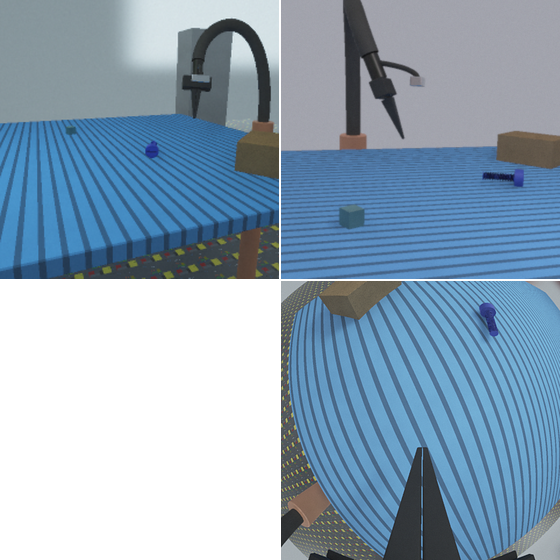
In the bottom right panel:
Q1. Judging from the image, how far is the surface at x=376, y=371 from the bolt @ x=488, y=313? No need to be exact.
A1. 10 inches

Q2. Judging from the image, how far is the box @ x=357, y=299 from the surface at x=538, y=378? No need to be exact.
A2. 18 inches

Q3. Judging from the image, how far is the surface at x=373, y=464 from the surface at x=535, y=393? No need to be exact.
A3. 15 inches

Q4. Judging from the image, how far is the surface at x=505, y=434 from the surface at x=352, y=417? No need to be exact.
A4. 11 inches

